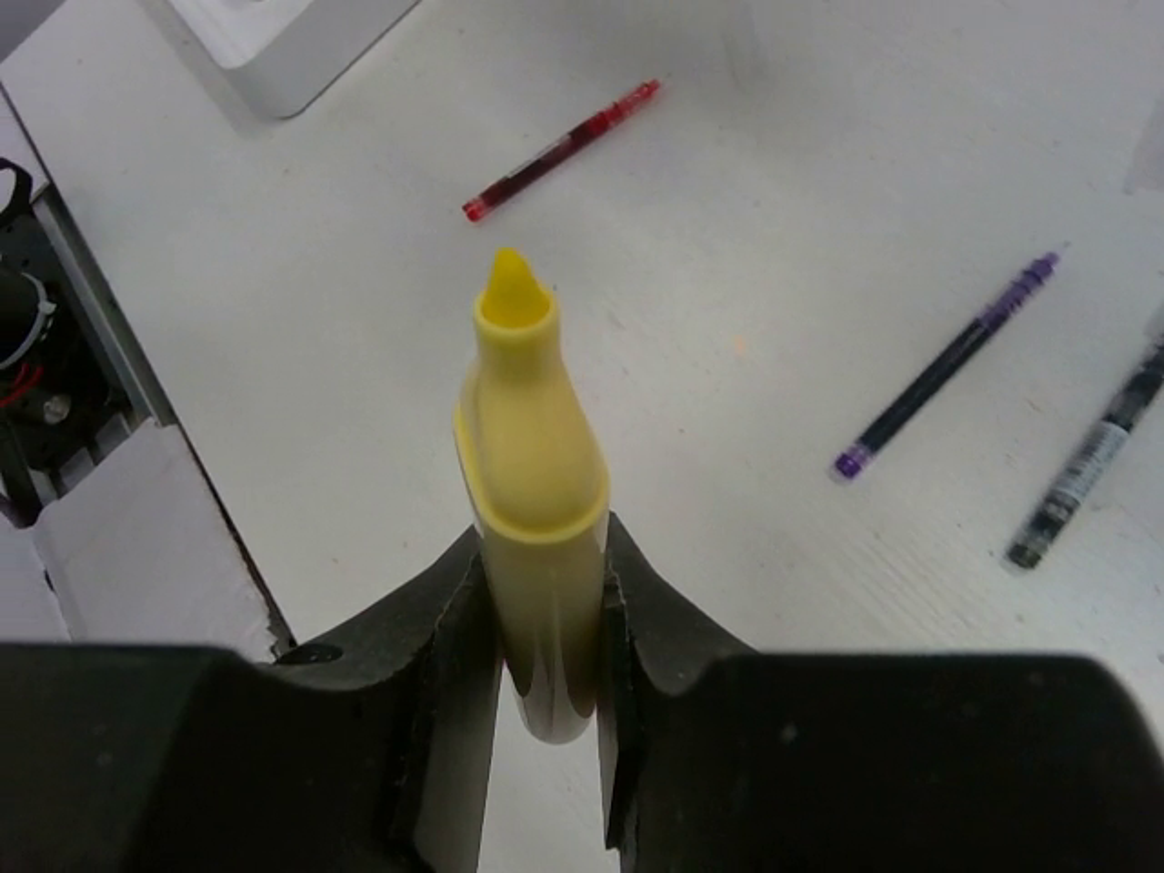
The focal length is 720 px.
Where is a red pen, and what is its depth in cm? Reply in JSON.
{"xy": [621, 110], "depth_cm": 35.2}
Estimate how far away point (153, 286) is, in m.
0.43
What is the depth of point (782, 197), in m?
0.32
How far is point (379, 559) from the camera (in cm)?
32.9
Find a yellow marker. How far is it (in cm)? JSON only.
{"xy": [528, 446], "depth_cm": 6.6}
